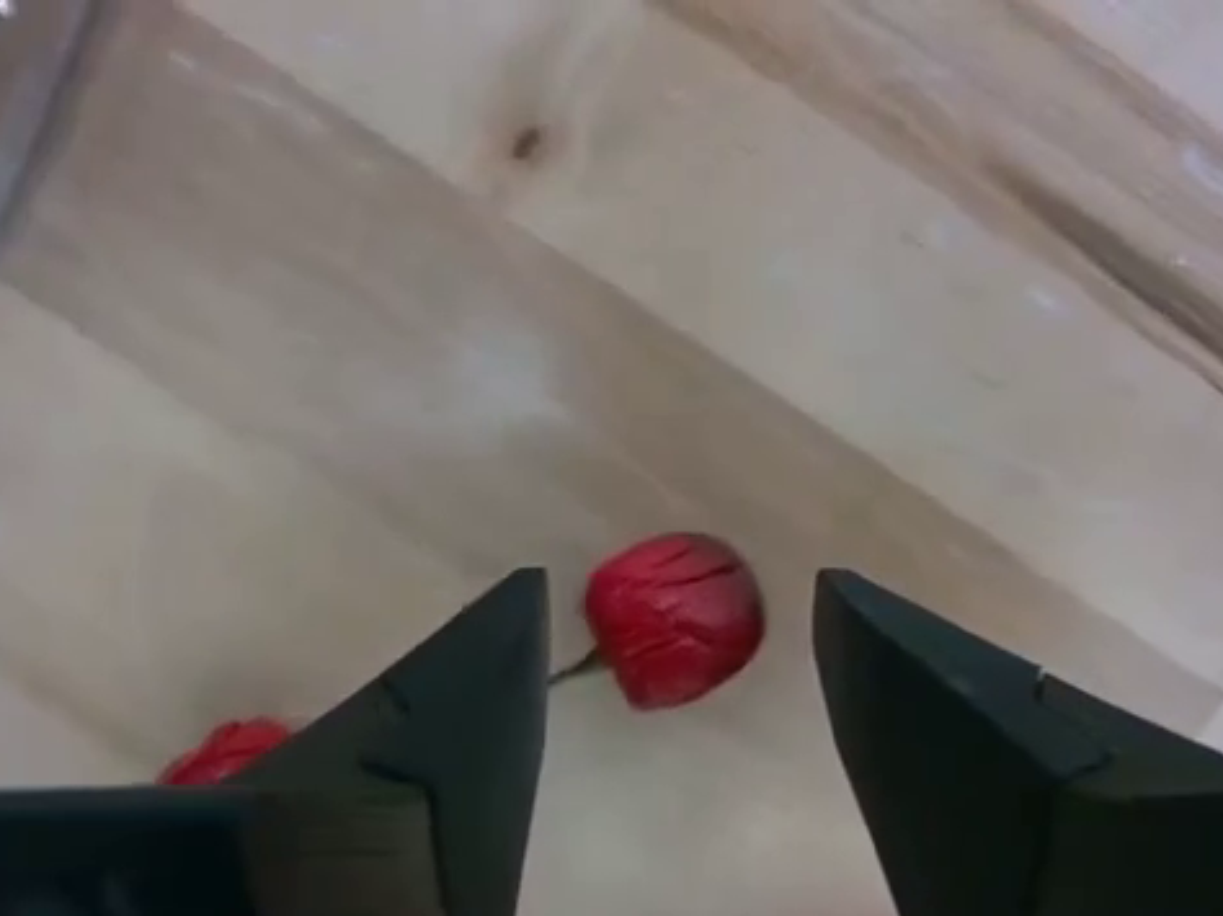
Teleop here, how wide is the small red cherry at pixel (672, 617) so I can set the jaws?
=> 2.4 centimeters
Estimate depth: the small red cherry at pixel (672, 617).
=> 11.2 centimeters
